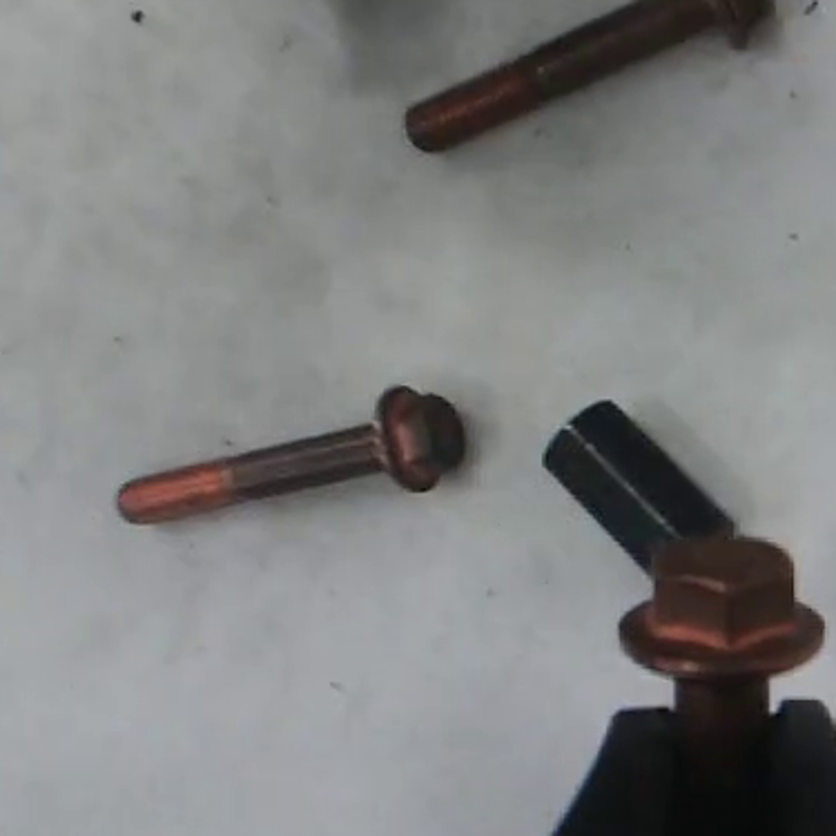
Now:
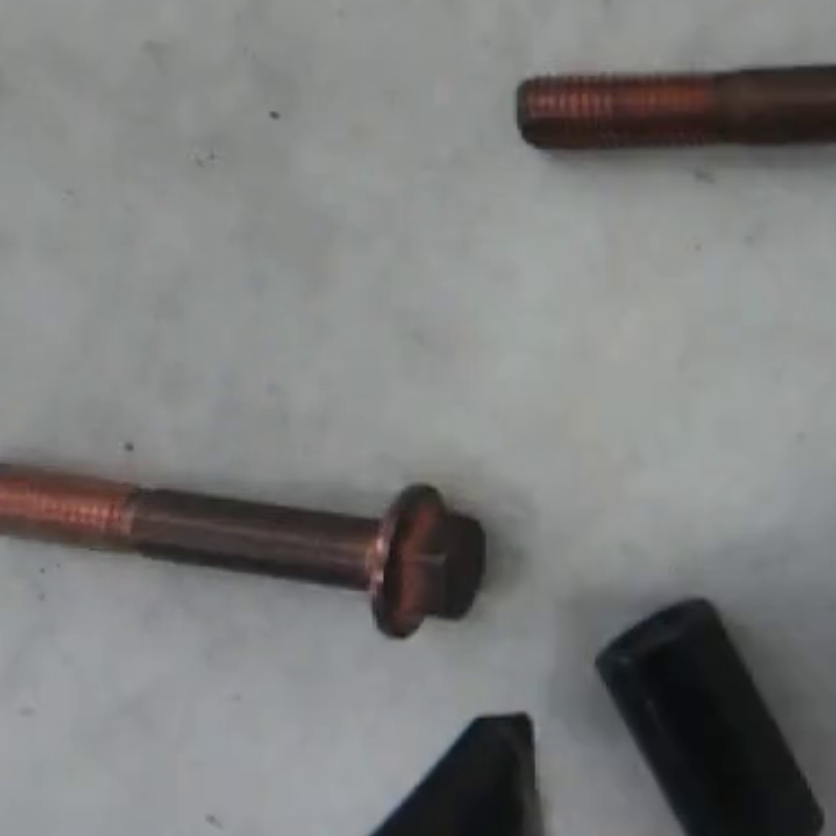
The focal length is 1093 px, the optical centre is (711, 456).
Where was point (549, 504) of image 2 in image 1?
[501, 385]
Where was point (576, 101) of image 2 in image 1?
[437, 106]
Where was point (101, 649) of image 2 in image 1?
[237, 587]
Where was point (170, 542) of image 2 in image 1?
[256, 476]
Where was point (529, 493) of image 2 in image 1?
[486, 382]
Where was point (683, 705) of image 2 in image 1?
[599, 457]
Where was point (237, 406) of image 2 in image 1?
[287, 391]
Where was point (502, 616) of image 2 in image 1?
[491, 473]
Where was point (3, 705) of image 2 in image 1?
[182, 649]
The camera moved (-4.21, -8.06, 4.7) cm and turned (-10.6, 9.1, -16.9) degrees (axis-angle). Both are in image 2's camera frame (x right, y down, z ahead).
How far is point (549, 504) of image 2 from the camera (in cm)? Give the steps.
Same point in image 1: (501, 385)
Lens distortion: small
With the camera's turn undone = (501, 385) rotated by (10.6, -9.1, 16.9) degrees = (369, 81)
Parallax in y = 81 - 504 = -423 px
Pixels from centre = 81 - 456 = -375 px
Depth = (focal length * move down - pixels from centre * move ahead) / parallax = (1093 * (-8.06) - (-375) * 4.7) / (-423) = (-8809.58 - (-1762.5)) / (-423) = -7047.08 / (-423) = 16.7 cm
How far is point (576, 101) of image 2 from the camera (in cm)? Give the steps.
Same point in image 1: (437, 106)
Lens distortion: small
With the camera's turn undone = (437, 106) rotated by (10.6, -9.1, 16.9) degrees = (376, -260)
Parallax in y = -260 - 101 = -361 px
Pixels from centre = -260 - 456 = -716 px
Depth = (focal length * move down - pixels from centre * move ahead) / parallax = (1093 * (-8.06) - (-716) * 4.7) / (-361) = (-8809.58 - (-3365.2)) / (-361) = -5444.38 / (-361) = 15.1 cm
